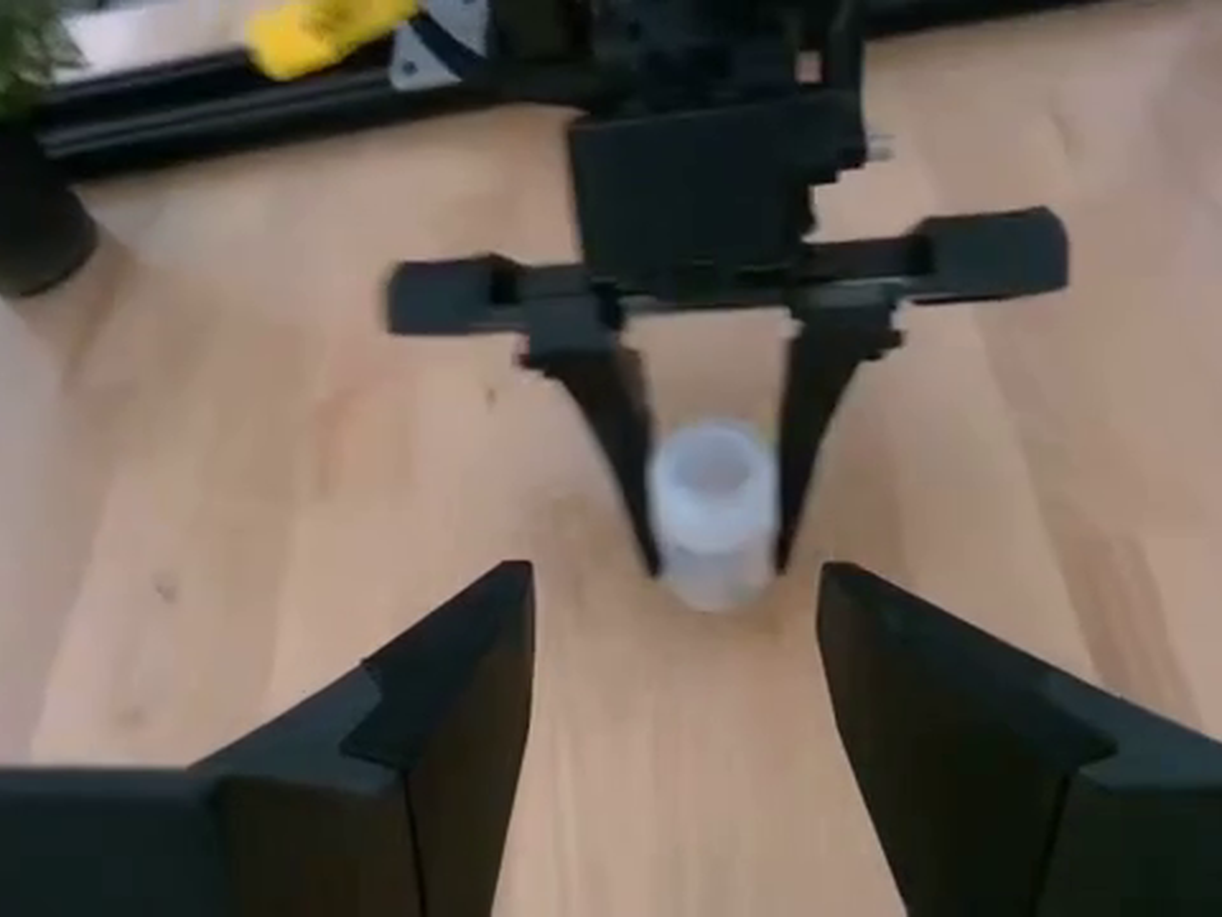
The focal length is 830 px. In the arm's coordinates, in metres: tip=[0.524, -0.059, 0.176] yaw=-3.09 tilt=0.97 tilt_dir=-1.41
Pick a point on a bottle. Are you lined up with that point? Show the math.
Bottle: pixel (711, 469)
Spot straight below the gripper: (726, 853)
Error right in the image ≈ 0.007 m
Error up in the image ≈ 0.073 m
Image right, in the arm's axes = (cos(yaw), sin(yaw)) = (cos(-3.09), sin(-3.09)) = (-0.999, -0.052)
Image up, in the arm's axes = (-sin(yaw), cos(yaw)) = (0.052, -0.999)
Move = error right * image right + error up * image up = 0.007 * (-0.999, -0.052) + 0.073 * (0.052, -0.999) = (-0.003, -0.073) m
Goal = tip + move = (0.524, -0.059) + (-0.003, -0.073) = (0.521, -0.132) m
Length of the move = sqrt((-0.003)^2 + (-0.073)^2) = 0.073 m
Lined up (within 0.02 m)? 0.073 >= 0.02, so no
